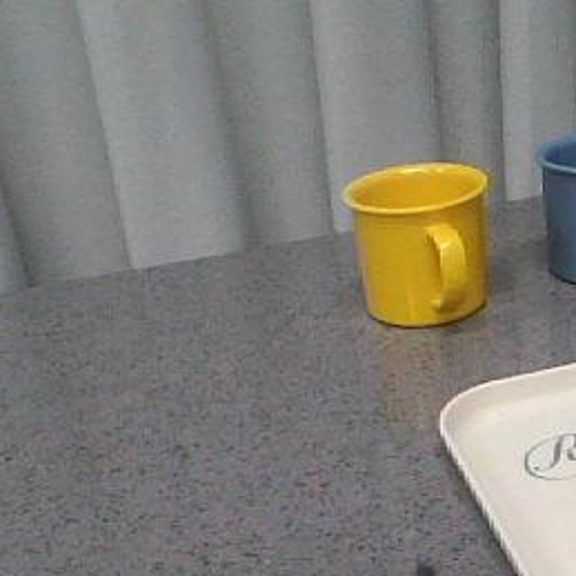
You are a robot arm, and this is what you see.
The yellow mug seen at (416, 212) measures 0.067 m across.
